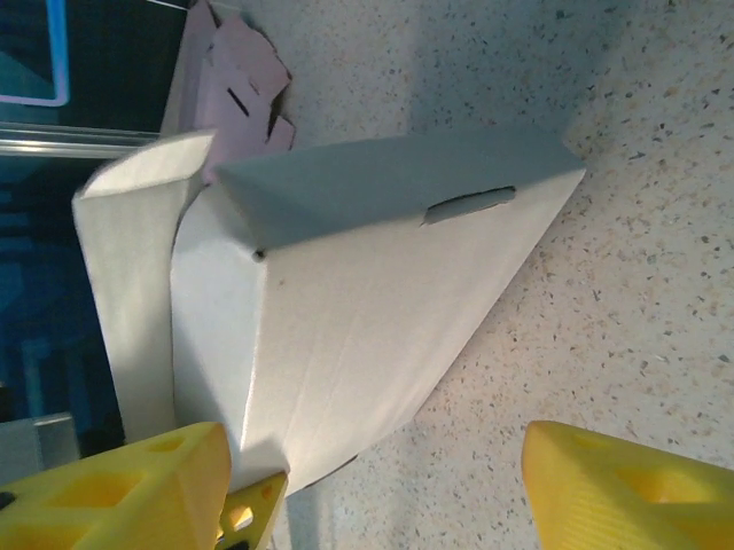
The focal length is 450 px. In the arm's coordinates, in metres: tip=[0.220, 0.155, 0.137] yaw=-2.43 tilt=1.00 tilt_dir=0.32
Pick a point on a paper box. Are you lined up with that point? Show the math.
Paper box: pixel (337, 269)
Spot straight below the gripper: (660, 343)
Gap right in the picture: about -0.020 m
Gap up in the picture: about 0.034 m
Picture right, in the arm's axes = (cos(yaw), sin(yaw)) = (cos(-2.43), sin(-2.43)) = (-0.757, -0.653)
Picture up, in the arm's axes = (-sin(yaw), cos(yaw)) = (0.653, -0.757)
Move = gap right * picture right + gap up * picture up = -0.020 * (-0.757, -0.653) + 0.034 * (0.653, -0.757) = (0.037, -0.013) m
Target = tip + move = (0.220, 0.155) + (0.037, -0.013) = (0.257, 0.142) m
Distance to move = sqrt(0.037^2 + (-0.013)^2) = 0.039 m
Lined up (within 0.02 m)? 0.039 >= 0.02, so no
